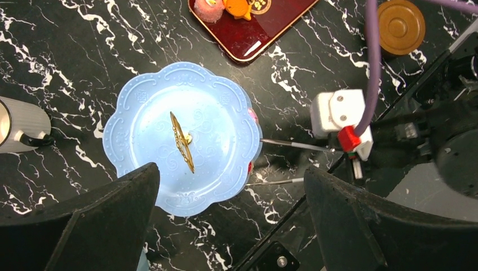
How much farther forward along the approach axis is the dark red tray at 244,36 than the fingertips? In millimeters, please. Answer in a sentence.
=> The approach-axis offset between the TCP and the dark red tray at 244,36 is 372mm.
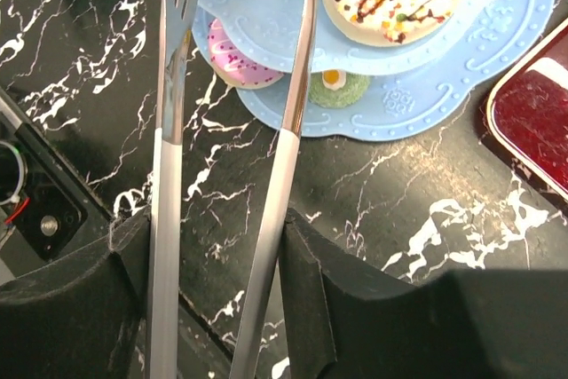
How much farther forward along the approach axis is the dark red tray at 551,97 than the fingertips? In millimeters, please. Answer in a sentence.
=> The approach-axis offset between the TCP and the dark red tray at 551,97 is 121mm.
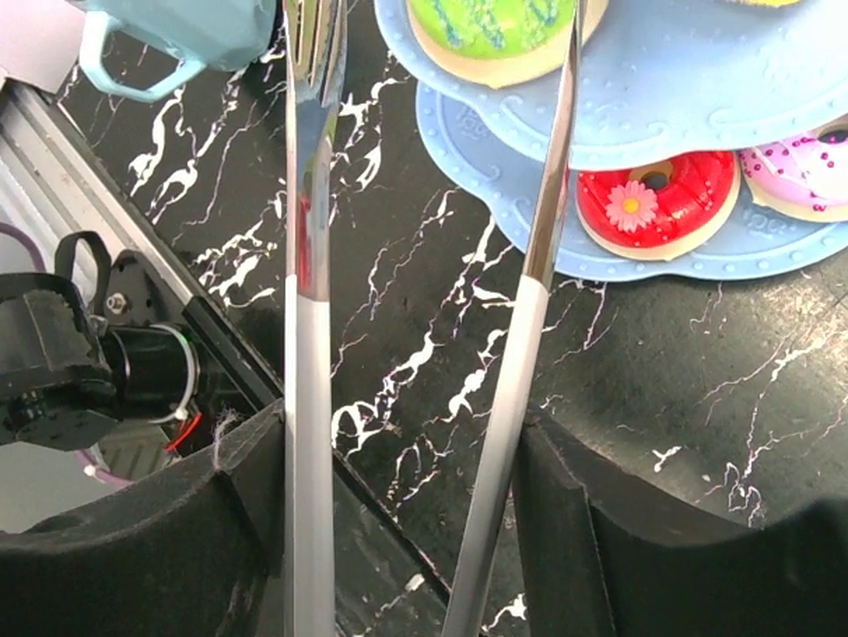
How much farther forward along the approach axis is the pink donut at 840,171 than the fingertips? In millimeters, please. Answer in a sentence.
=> The approach-axis offset between the TCP and the pink donut at 840,171 is 104mm.
